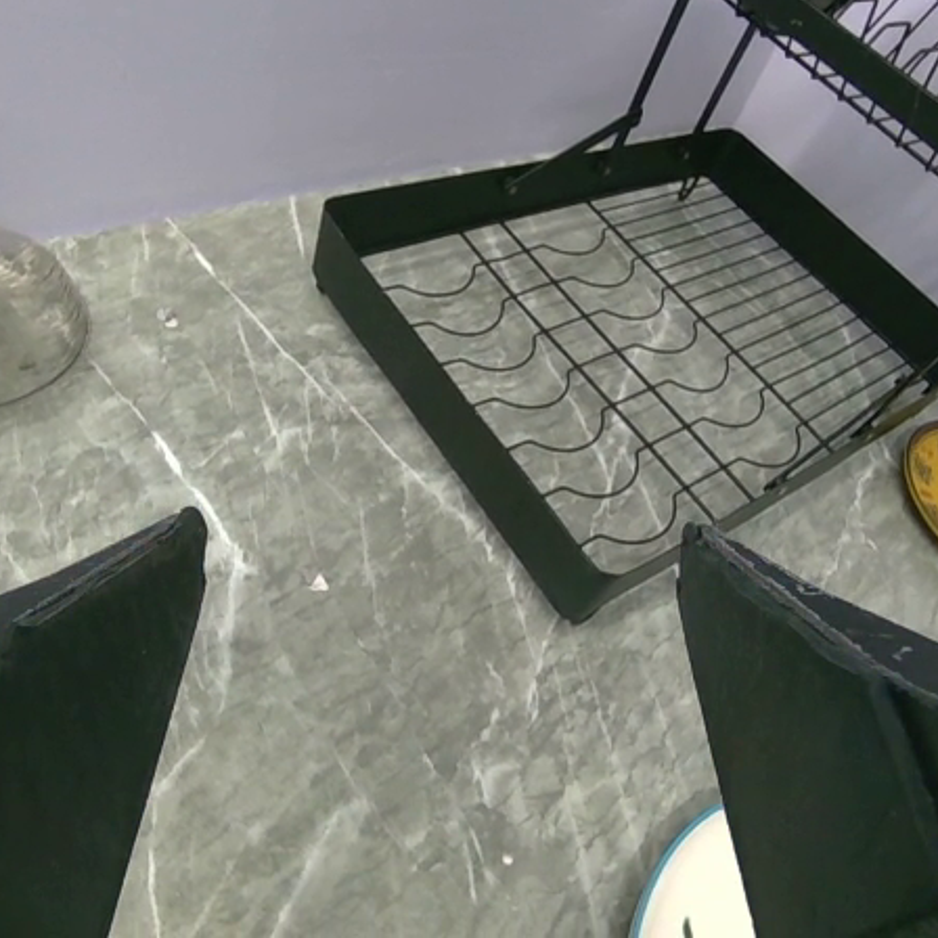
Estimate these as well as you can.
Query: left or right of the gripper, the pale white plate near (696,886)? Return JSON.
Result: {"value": "right"}
